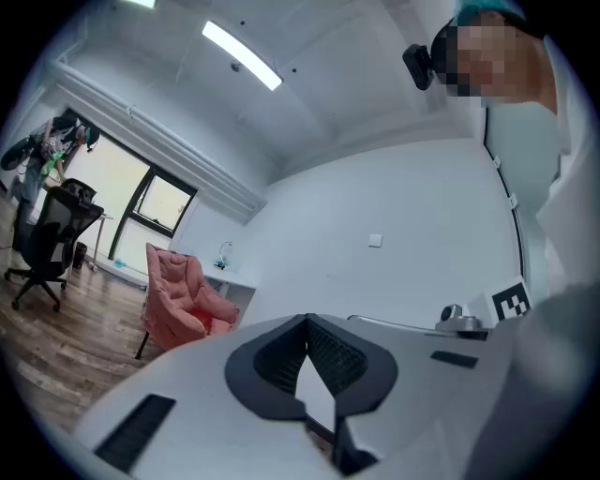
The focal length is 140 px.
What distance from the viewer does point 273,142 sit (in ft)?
8.206

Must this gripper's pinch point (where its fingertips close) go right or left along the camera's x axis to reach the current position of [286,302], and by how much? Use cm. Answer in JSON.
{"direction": "left", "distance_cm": 15.0}

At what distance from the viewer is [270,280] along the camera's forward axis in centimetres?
141.9

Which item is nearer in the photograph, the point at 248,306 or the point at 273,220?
the point at 248,306

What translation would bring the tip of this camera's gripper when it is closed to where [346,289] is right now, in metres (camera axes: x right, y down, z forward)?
(0.283, 0.259, 0.784)

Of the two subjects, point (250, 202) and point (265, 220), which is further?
point (250, 202)

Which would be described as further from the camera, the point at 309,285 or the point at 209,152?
the point at 209,152

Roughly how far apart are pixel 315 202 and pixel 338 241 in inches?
23.30

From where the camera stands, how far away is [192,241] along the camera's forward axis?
1909 millimetres

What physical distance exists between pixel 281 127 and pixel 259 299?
2.764m

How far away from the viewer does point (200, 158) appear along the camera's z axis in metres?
1.507

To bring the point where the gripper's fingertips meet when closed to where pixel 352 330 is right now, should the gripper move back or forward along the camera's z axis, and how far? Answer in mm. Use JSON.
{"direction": "back", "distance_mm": 33}

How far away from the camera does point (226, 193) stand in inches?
88.08

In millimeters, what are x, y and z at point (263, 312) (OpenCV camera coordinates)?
(-384, 696, 1289)

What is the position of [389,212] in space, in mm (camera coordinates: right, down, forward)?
(622, -217, 912)

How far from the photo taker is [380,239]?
0.886 metres

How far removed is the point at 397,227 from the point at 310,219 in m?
0.814

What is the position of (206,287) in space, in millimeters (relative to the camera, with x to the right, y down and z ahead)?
(-848, 397, 1078)

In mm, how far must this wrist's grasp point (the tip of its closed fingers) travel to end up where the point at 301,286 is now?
1079

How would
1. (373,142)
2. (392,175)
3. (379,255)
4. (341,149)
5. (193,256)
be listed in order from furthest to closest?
(341,149), (373,142), (193,256), (392,175), (379,255)

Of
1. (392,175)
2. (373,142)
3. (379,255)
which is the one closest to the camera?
(379,255)

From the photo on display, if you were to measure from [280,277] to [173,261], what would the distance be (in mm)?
941

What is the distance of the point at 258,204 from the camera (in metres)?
2.449

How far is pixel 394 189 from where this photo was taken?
37.38 inches

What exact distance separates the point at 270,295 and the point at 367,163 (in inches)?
64.52

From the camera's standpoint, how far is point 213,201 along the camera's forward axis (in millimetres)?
2115

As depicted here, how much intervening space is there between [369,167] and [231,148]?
7.454 feet
